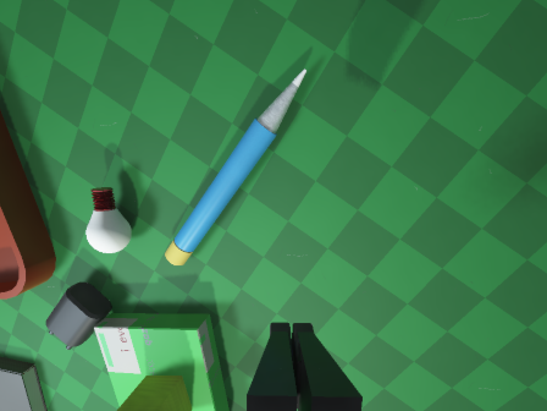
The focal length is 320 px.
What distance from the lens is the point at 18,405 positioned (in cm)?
28.8

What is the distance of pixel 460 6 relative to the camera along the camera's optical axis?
16.4 cm

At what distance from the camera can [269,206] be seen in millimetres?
206

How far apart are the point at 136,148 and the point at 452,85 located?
0.192 meters

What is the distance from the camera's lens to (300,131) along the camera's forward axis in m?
0.193

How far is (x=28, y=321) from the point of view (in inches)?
10.98

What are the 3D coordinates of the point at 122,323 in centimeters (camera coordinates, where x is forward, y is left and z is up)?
(23.4, 11.6, -9.1)

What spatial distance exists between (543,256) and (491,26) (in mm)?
124

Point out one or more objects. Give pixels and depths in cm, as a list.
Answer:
- marker (231, 175): 19.1 cm
- bulb (108, 223): 21.0 cm
- box (166, 355): 22.4 cm
- plug (78, 314): 23.2 cm
- block (156, 404): 20.0 cm

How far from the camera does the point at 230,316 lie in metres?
0.230

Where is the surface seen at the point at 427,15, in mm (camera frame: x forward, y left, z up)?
(168, -76, 92)

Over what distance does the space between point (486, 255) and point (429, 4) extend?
136mm

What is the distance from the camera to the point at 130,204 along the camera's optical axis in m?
0.229

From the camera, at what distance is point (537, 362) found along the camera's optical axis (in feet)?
0.616
